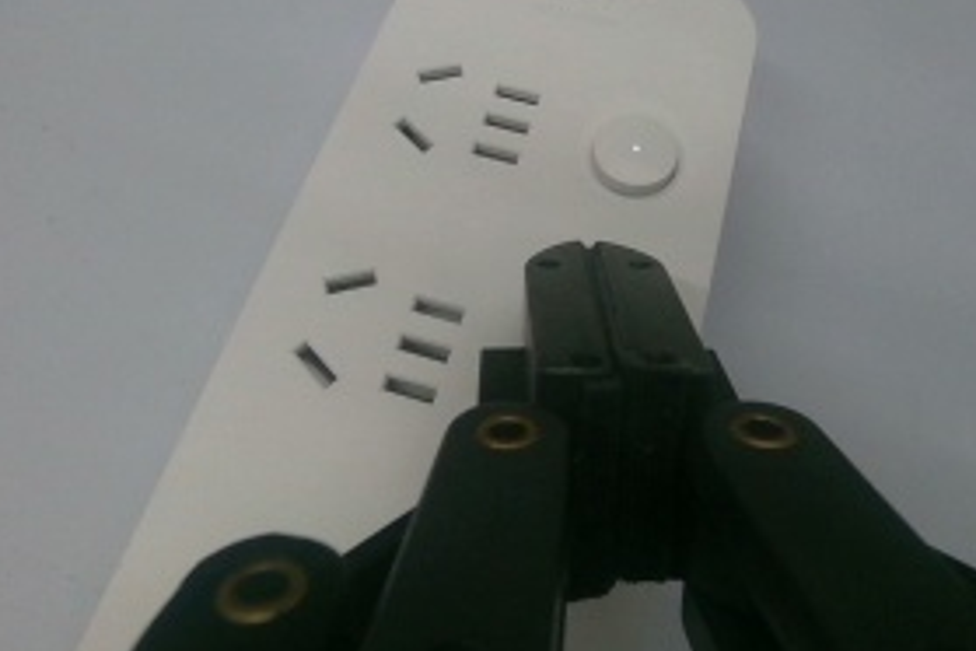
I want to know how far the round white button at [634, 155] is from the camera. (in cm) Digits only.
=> 12.5
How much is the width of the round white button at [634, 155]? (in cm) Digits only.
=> 1.5
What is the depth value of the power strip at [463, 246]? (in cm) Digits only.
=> 11.7
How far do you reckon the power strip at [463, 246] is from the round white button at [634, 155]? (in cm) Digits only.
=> 3.2
